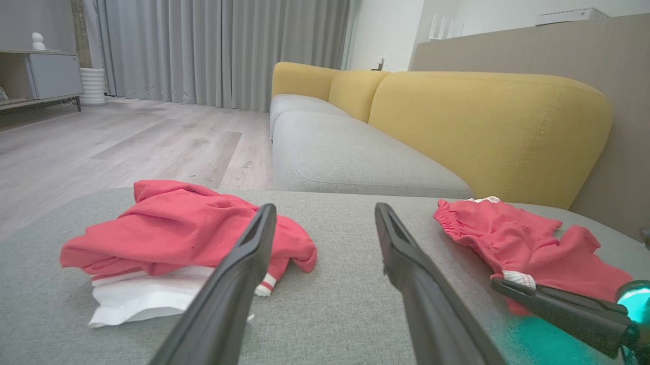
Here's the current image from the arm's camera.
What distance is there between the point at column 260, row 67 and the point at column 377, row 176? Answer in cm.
320.1 centimetres
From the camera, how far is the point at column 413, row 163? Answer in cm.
77.1 centimetres
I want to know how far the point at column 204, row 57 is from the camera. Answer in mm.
3055 millimetres
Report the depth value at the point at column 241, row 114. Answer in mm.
3013 millimetres
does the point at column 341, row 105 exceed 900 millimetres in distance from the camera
yes
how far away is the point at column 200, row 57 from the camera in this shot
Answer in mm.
3047 millimetres
